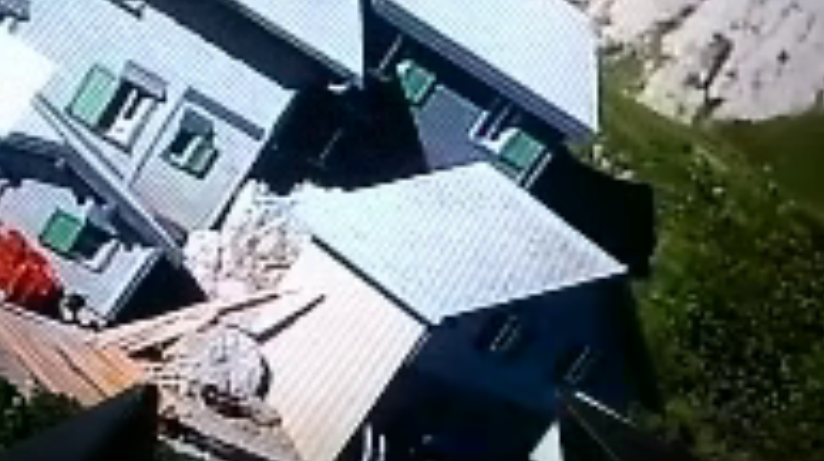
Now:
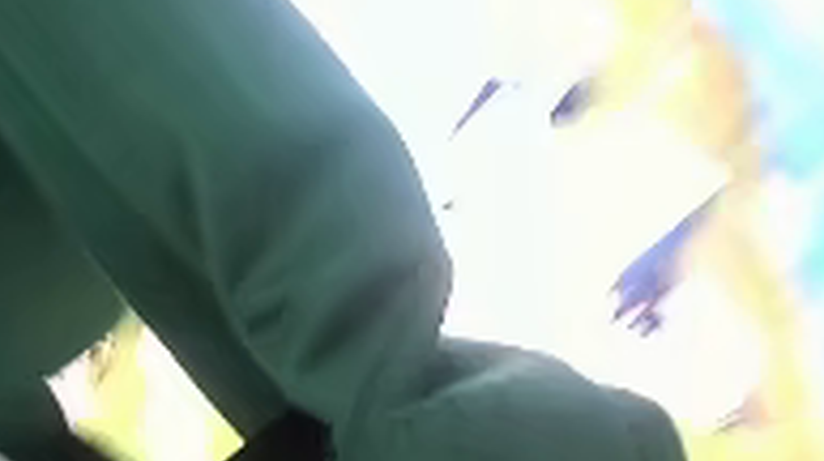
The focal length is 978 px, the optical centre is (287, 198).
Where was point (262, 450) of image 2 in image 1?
on the gripper
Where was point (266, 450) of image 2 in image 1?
on the gripper
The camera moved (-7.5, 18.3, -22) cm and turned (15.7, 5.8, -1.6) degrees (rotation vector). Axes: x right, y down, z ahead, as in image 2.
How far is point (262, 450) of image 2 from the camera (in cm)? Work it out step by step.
In image 1: it moves with the camera, so can't triangulate
Depth by eye ≈ 13.0 cm
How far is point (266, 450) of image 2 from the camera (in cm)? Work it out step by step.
In image 1: it moves with the camera, so can't triangulate
Depth by eye ≈ 13.0 cm
